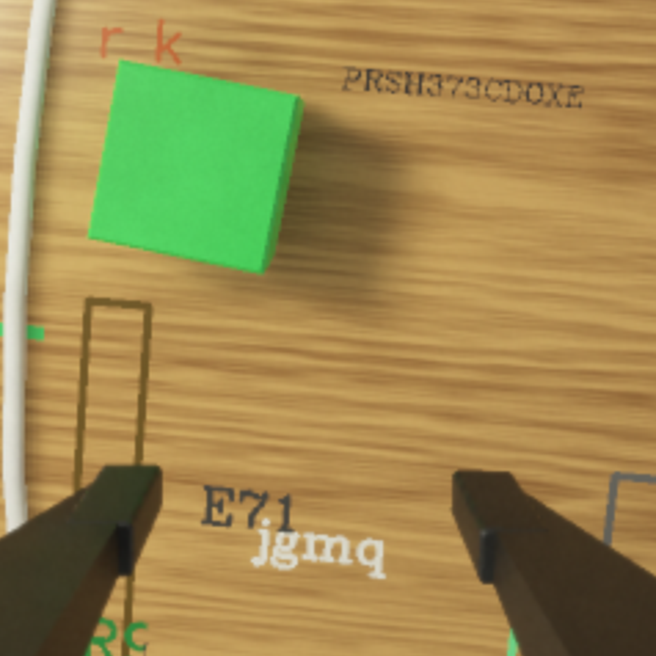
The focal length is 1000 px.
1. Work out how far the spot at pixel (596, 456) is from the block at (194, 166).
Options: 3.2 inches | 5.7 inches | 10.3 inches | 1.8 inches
5.7 inches
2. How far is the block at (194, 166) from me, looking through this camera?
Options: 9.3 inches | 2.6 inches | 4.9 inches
9.3 inches
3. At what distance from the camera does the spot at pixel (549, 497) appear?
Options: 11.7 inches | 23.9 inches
11.7 inches
